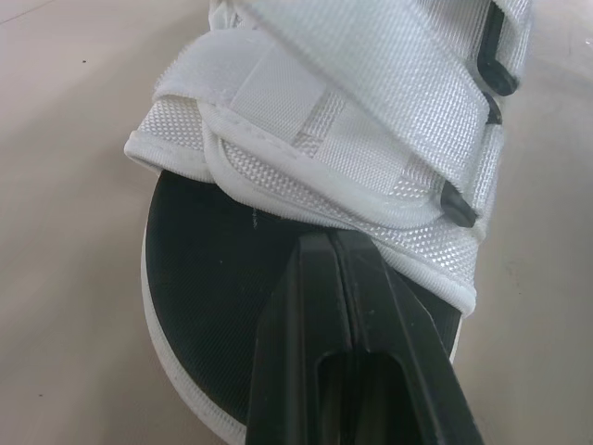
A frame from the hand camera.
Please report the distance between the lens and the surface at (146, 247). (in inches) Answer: I'd estimate 3.8 in.
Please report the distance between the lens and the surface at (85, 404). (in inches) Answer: I'd estimate 3.6 in.
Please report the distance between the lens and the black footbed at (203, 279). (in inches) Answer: I'd estimate 3.6 in.
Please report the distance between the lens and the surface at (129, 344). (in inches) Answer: I'd estimate 4.0 in.
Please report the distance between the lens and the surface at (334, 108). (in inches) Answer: I'd estimate 3.6 in.
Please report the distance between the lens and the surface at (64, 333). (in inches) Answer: I'd estimate 4.0 in.
